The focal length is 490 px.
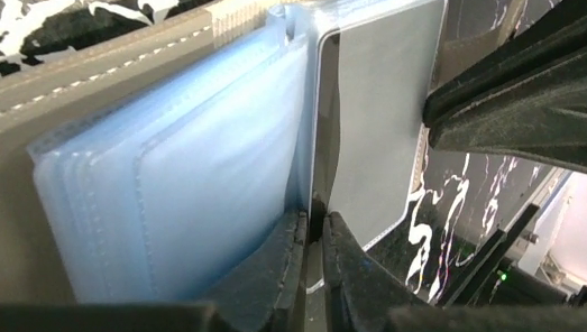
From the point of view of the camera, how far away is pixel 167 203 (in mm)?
91

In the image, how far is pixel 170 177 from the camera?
89 millimetres

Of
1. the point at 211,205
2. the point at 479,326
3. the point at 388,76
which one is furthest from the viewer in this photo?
the point at 388,76

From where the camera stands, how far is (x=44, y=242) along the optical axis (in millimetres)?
85

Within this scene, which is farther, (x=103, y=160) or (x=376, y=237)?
(x=376, y=237)

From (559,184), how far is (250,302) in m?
0.55

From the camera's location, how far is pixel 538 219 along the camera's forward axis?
20.11 inches

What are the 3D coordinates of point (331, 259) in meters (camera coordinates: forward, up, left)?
(0.102, -0.020, -0.008)

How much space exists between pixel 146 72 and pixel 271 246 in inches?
1.79

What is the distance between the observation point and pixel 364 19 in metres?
0.12

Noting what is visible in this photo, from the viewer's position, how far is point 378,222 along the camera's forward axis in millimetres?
179

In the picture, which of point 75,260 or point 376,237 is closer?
point 75,260

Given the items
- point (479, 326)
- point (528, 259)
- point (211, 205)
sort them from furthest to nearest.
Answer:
point (528, 259) > point (211, 205) > point (479, 326)

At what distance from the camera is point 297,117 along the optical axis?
0.391 ft

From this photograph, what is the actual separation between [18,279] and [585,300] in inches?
17.07

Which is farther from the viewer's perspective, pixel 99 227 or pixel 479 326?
pixel 99 227

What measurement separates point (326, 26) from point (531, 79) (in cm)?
6.8

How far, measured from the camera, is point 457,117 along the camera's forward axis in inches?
5.96

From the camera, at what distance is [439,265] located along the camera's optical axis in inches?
11.97

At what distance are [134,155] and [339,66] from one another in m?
0.06

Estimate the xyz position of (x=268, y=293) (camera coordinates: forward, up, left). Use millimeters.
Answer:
(83, -22, 4)

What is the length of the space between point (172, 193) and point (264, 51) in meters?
0.04

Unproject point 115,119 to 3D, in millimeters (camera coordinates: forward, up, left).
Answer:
(82, 8, 30)
